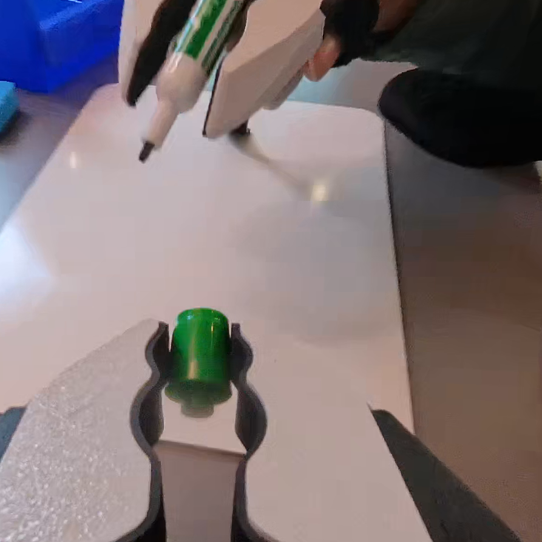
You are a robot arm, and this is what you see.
Straight-line distance, the point at column 143, row 493 to the point at column 132, row 381?
Options: 3.0 cm | 5.9 cm
3.0 cm
Straight-line distance, the point at column 334, row 8 to the point at column 338, row 491?
Options: 10.8 cm | 17.7 cm
17.7 cm
Straight-line distance, the point at column 36, row 250 to the point at column 3, row 259?
Options: 6.8 cm | 1.9 cm | 3.6 cm
1.9 cm
What is the depth value of the point at column 423, row 376?
Options: 88.3 cm | 24.3 cm | 168.2 cm | 46.4 cm
24.3 cm
Relative to the camera, is the point at column 36, row 250 farther off than the point at column 338, row 491?
Options: Yes | No
Yes
